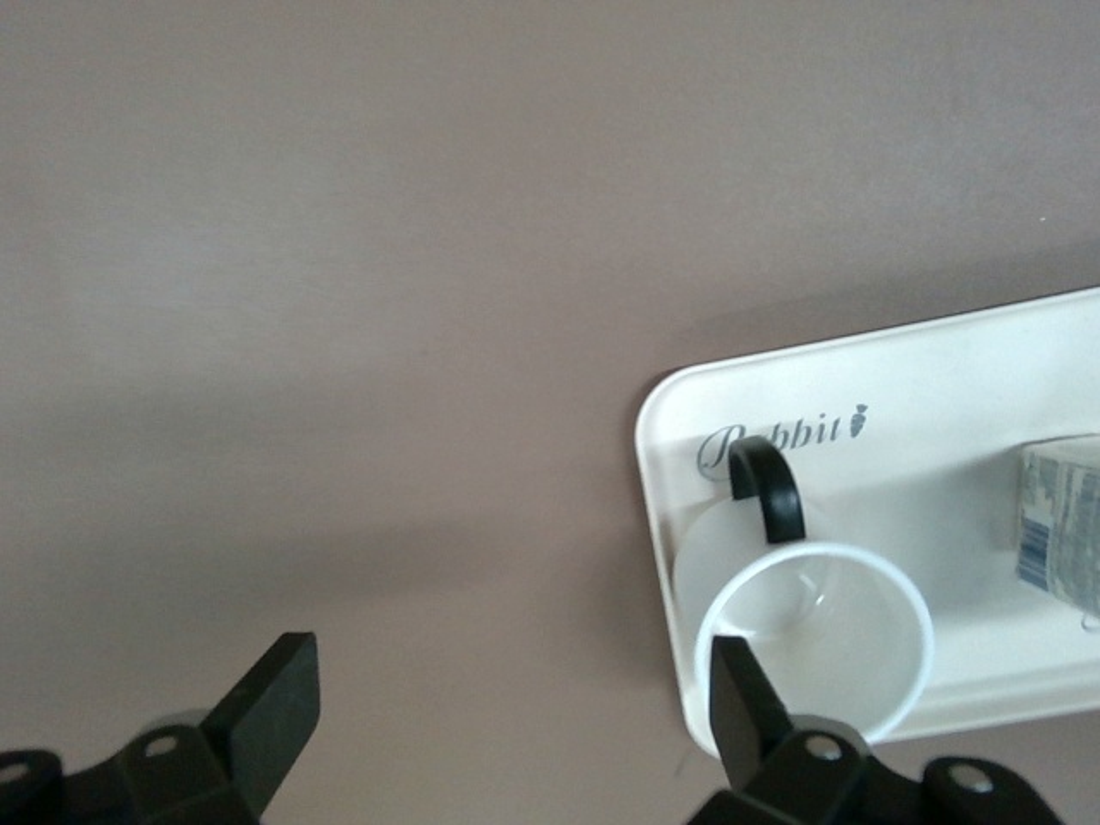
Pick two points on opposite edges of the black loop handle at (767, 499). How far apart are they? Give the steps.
Physical size ~ 4.8 cm
Edges: (747, 438), (781, 542)
Apparent size = sqrt((781 - 747)**2 + (542 - 438)**2) = 109 px
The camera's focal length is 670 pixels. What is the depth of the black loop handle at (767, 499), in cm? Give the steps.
Distance = focal length * physical size / apparent size = 670 * 4.8 / 109 = 29.5 cm
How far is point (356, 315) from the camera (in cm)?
32.7
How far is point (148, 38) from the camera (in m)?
0.303
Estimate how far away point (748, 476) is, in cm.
30.7
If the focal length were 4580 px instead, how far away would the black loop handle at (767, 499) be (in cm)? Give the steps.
Distance = focal length * physical size / apparent size = 4580 * 4.8 / 109 = 201.7 cm
